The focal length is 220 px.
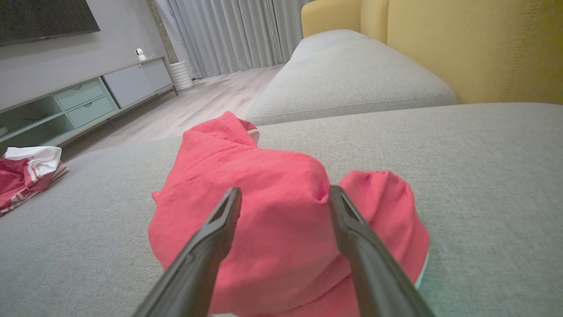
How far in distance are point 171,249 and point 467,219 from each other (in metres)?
0.208

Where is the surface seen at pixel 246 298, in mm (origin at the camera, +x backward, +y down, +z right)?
(-116, 66, -19)

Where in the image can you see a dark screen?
(43,17)

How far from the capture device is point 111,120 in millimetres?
2425

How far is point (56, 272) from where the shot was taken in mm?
202

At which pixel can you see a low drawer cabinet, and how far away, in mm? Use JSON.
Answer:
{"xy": [88, 98], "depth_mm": 1773}

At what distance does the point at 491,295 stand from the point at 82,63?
2.974 metres

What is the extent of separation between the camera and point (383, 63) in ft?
2.245

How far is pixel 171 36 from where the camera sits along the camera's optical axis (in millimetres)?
3141

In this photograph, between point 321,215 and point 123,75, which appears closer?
point 321,215

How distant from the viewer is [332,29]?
233.9cm

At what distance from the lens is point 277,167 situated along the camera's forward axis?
12.3 centimetres

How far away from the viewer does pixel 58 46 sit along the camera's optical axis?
177.6cm

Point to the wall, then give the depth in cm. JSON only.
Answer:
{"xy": [53, 62], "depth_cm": 174.3}

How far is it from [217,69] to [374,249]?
162.75 inches

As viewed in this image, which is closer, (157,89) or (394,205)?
(394,205)

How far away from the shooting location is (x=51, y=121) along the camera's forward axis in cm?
162.6

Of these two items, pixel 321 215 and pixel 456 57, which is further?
pixel 456 57

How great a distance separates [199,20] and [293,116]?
371.0 centimetres

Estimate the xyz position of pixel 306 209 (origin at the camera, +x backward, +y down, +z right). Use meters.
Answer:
(-0.107, 0.016, 0.012)
